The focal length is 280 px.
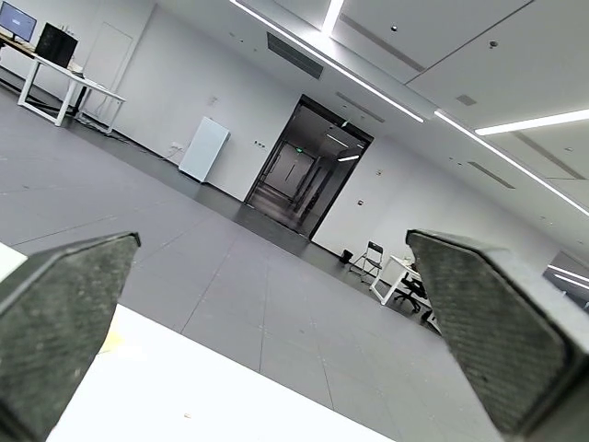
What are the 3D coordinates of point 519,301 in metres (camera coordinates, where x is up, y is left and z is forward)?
(-0.014, -0.044, 0.053)

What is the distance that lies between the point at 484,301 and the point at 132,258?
0.10 m

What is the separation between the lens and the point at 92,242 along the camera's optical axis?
0.239 feet

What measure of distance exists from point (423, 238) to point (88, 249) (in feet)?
0.30

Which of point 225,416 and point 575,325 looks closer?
point 575,325

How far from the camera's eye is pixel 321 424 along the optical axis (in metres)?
0.41

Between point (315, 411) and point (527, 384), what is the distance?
449 mm

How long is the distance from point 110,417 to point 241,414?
0.15 m

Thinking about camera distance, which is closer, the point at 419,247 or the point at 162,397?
the point at 419,247

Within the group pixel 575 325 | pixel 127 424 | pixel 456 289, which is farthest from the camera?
pixel 127 424

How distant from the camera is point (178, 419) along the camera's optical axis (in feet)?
1.01

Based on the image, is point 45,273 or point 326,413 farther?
point 326,413

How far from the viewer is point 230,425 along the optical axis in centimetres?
33.2

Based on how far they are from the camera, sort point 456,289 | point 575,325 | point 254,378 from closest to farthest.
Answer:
point 575,325
point 456,289
point 254,378

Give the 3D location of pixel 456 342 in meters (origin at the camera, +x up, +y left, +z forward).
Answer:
(-0.029, -0.044, 0.073)

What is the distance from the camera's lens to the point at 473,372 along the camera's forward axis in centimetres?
6.6

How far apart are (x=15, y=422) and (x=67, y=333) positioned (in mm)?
18

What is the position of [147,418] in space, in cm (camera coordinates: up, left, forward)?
(-19.7, 14.5, 29.0)

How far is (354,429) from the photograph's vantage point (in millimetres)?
433

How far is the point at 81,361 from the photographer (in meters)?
0.07

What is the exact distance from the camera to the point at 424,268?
0.09 meters

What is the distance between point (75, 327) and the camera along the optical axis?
0.07m

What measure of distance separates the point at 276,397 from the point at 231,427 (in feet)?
0.31
